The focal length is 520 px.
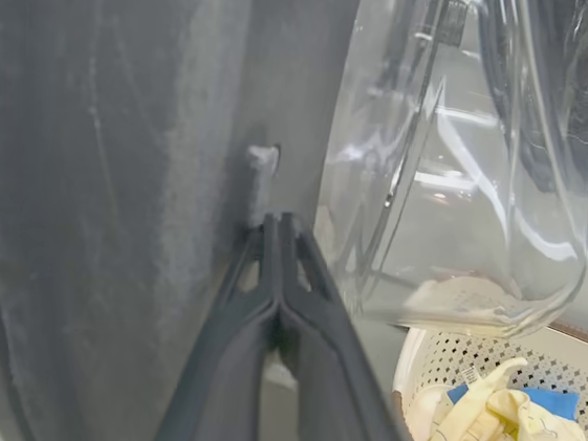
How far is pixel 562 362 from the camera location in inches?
22.73

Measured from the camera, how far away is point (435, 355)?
1.810ft

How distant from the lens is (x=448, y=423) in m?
0.562

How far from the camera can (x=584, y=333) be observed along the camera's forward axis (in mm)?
558

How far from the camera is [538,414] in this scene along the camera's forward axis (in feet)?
1.750

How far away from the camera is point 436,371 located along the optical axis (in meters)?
0.562
